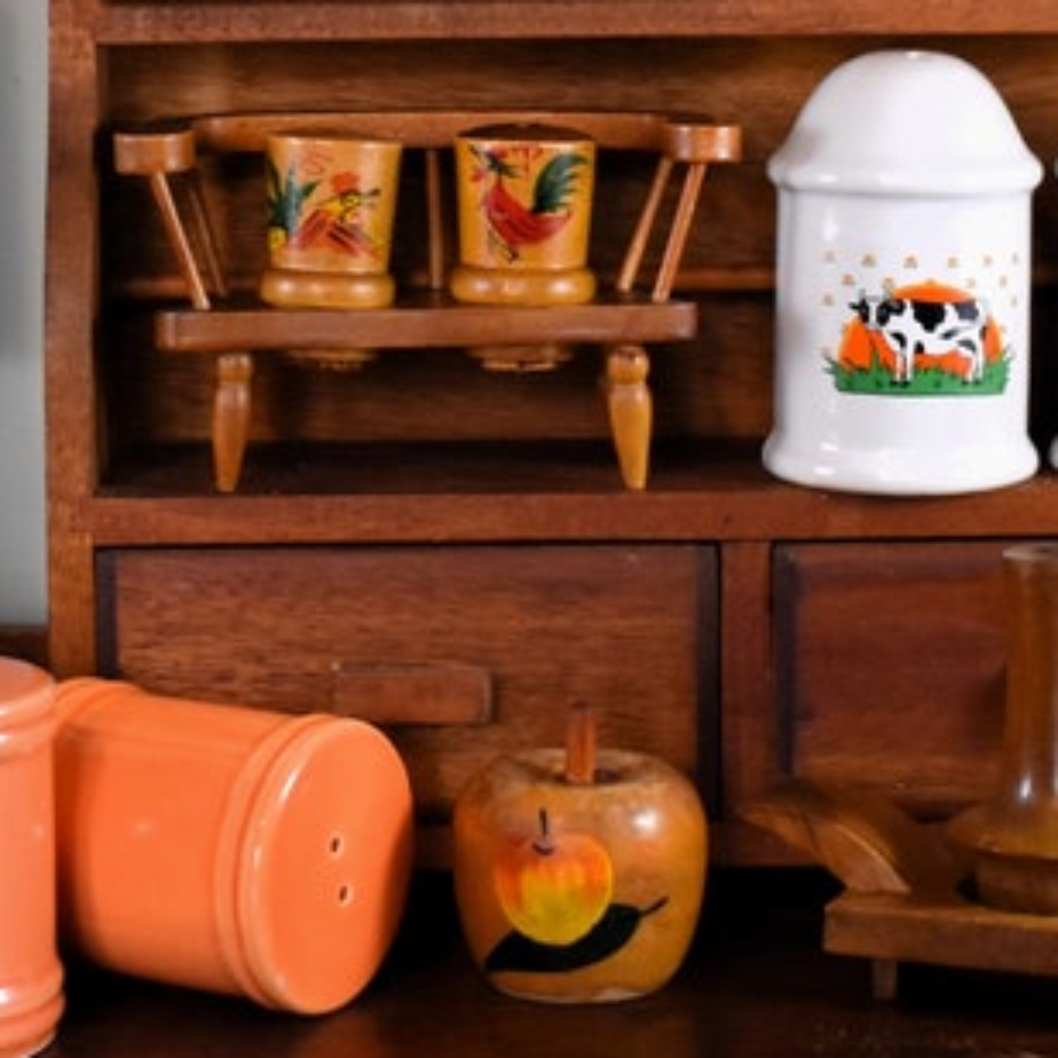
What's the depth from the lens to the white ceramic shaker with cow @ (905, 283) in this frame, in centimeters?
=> Its depth is about 102.0cm.
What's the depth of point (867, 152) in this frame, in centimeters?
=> Its depth is about 102.1cm.
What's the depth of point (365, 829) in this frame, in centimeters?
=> Its depth is about 96.4cm.
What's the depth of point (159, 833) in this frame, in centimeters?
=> Its depth is about 94.9cm.
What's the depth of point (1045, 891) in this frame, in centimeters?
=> Its depth is about 94.9cm.
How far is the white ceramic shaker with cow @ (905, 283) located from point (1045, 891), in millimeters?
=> I get 145mm.
